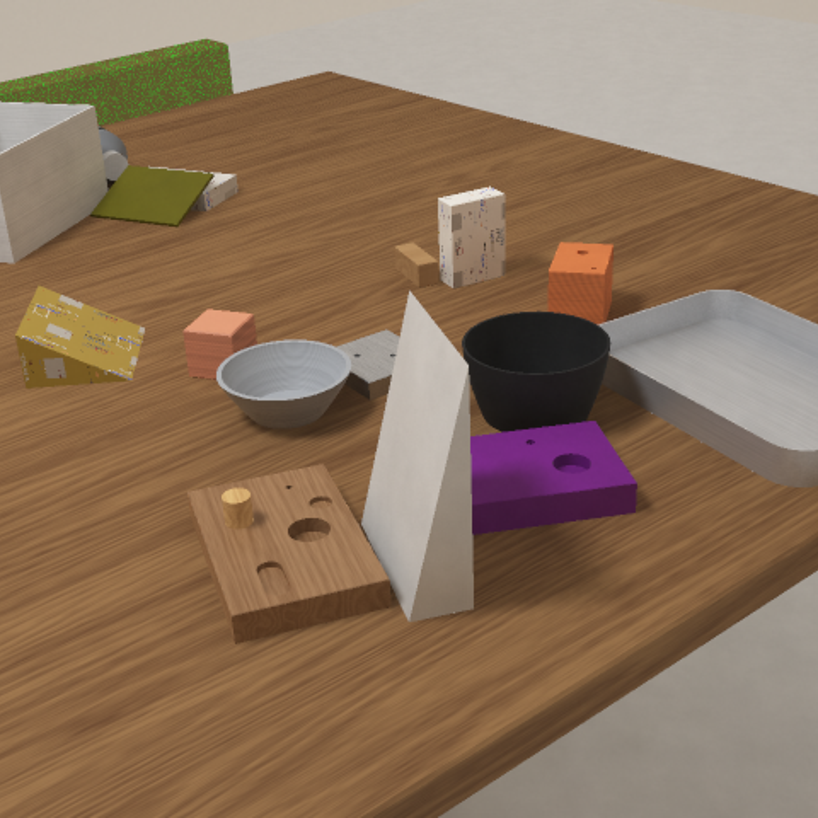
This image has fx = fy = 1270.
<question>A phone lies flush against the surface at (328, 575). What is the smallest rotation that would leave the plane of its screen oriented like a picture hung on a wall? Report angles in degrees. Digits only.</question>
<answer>90</answer>
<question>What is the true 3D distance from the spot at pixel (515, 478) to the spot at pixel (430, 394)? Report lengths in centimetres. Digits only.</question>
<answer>12.5</answer>
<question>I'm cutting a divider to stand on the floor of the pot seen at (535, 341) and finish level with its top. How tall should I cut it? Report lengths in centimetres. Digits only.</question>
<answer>5.0</answer>
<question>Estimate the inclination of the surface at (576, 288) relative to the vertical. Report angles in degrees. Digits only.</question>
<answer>0</answer>
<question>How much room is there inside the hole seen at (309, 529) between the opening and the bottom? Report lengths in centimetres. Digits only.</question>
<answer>1.0</answer>
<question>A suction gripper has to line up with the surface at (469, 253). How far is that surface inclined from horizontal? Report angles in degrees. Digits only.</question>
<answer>90</answer>
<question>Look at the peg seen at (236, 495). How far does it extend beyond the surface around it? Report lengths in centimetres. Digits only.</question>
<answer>1.8</answer>
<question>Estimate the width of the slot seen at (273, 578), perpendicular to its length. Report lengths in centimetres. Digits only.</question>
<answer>1.5</answer>
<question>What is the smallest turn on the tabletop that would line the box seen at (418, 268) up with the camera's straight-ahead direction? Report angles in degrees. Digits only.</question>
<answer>23</answer>
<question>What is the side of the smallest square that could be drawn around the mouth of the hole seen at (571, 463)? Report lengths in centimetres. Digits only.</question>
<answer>2.4</answer>
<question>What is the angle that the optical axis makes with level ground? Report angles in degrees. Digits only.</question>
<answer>28</answer>
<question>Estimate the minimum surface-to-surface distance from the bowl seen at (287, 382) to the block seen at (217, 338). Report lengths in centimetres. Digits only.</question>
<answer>1.6</answer>
